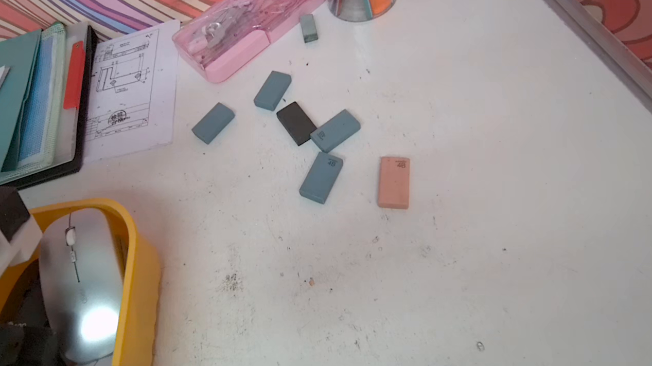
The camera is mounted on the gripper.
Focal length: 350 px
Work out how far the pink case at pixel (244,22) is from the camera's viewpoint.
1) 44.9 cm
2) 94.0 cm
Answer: 1)
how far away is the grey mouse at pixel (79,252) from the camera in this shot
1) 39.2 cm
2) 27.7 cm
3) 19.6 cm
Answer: 2)
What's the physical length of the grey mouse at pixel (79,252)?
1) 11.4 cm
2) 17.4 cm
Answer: 1)
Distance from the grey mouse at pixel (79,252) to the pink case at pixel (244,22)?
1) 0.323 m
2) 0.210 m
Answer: 1)
